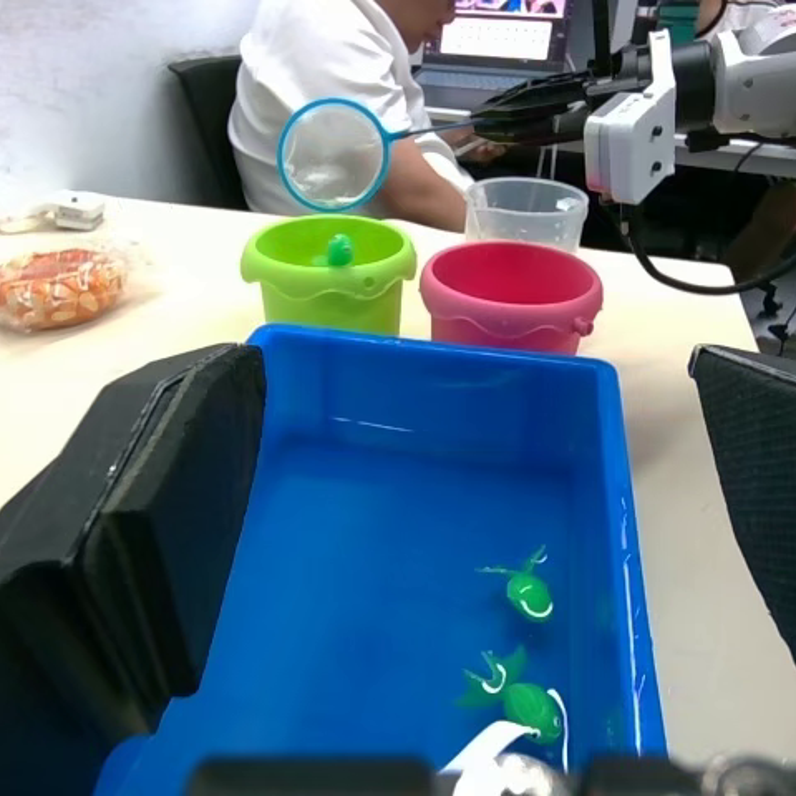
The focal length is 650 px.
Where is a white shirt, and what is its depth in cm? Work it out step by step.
Position in the image: (307, 50)
Edges: (228, 120), (410, 73)
Size in pixels = √((410 − 228)² + (120 − 73)²) = 188 px
True size ≈ 26.2 cm
Depth = focal length × true size ÷ size in pixels = 650 × 26.2 ÷ 188 = 90.6 cm
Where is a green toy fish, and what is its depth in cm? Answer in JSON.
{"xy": [528, 592], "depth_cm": 26.0}
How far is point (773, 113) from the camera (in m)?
0.316
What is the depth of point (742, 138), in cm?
34.1
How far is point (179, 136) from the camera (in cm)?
91.1
